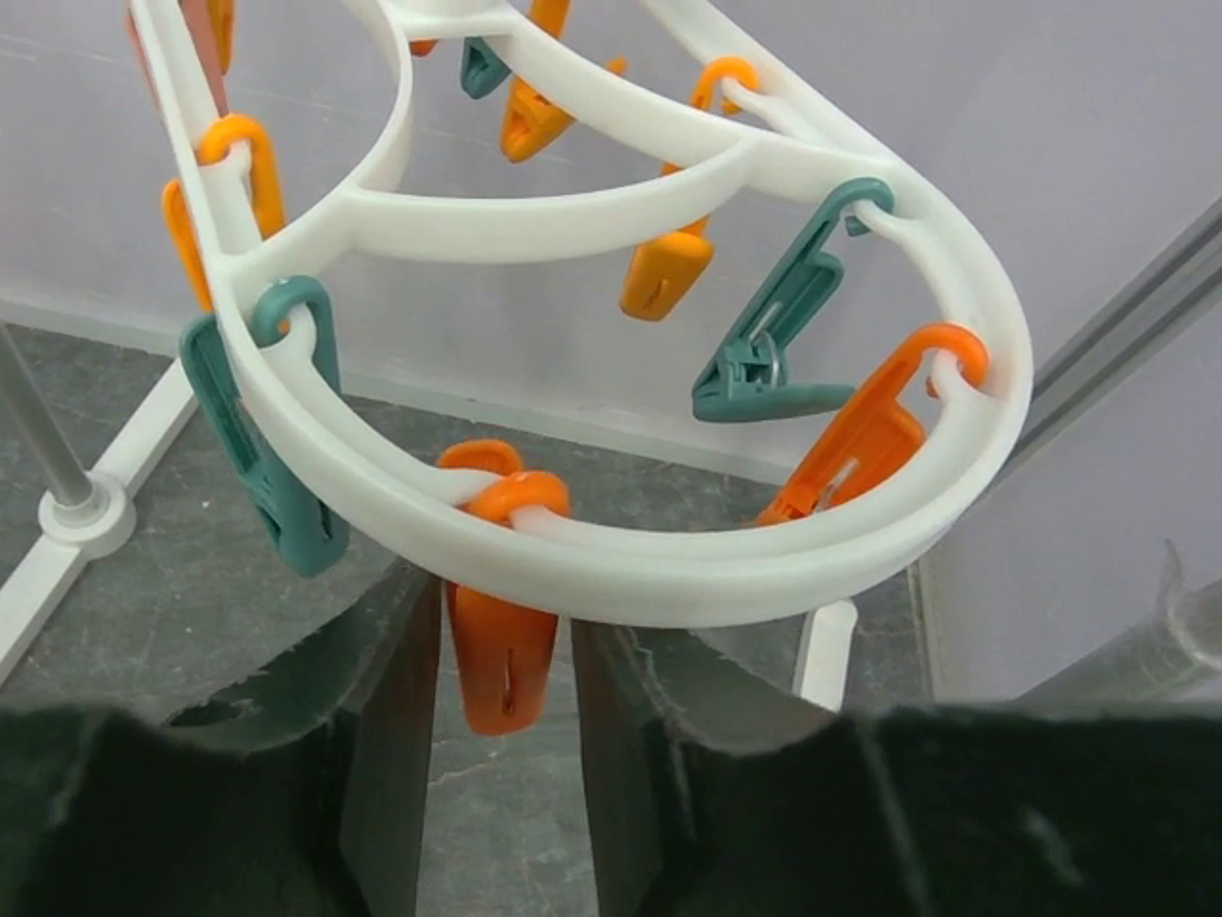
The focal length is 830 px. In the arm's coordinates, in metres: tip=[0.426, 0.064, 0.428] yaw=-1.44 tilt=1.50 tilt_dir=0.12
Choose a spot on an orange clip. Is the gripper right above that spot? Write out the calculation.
Orange clip: pixel (869, 444)
Where the gripper would land: (419, 886)
Offset right in the image ≈ 0.059 m
Offset up in the image ≈ 0.010 m
Image right, in the arm's axes = (cos(yaw), sin(yaw)) = (cos(-1.44), sin(-1.44)) = (0.130, -0.991)
Image up, in the arm's axes = (-sin(yaw), cos(yaw)) = (0.991, 0.130)
Move = offset right · image right + offset up · image up = 0.059 · (0.130, -0.991) + 0.010 · (0.991, 0.130) = (0.018, -0.057) m
Target = tip + move = (0.426, 0.064) + (0.018, -0.057) = (0.444, 0.007) m
Distance to move = √(0.018² + (-0.057)²) = 0.060 m
Lined up (within 0.02 m)? 0.060 ≥ 0.02, so no
